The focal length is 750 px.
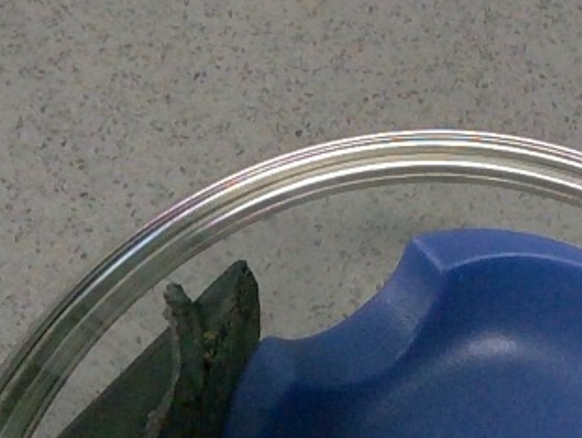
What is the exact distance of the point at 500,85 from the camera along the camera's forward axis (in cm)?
29.2

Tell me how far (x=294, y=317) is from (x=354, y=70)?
0.112m

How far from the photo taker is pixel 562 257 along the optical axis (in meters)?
0.085

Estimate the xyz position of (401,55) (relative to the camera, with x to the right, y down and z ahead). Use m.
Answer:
(0.046, -0.068, 0.303)

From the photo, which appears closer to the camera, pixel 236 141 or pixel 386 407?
pixel 386 407

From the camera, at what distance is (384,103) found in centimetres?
28.8

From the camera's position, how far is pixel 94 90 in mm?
297

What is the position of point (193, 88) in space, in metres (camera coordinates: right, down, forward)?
(-0.037, -0.051, 0.296)

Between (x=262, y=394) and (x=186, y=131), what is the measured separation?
0.683ft

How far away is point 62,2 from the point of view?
1.076 ft

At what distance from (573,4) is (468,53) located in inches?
2.48

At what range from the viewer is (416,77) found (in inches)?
11.65

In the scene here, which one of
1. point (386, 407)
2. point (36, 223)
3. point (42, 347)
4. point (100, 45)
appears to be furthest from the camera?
point (100, 45)

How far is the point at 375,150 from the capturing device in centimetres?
14.8

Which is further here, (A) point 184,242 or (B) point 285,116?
(B) point 285,116

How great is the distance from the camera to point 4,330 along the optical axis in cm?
24.1

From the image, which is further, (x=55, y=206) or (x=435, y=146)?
(x=55, y=206)

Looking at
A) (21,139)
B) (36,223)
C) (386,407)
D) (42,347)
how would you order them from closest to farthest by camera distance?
(386,407)
(42,347)
(36,223)
(21,139)

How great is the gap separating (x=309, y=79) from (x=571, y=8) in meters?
0.127

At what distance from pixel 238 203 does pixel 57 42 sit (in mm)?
198

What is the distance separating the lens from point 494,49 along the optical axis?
0.305 m

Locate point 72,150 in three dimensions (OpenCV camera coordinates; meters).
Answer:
(-0.077, -0.025, 0.280)

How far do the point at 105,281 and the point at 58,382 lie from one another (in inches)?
0.73
